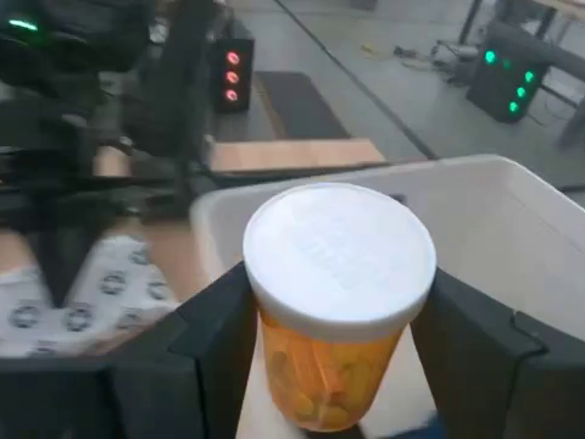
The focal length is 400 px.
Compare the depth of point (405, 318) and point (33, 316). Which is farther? point (33, 316)
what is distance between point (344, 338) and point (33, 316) 40 cm
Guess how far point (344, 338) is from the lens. 8 cm
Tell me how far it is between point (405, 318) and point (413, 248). 2 cm
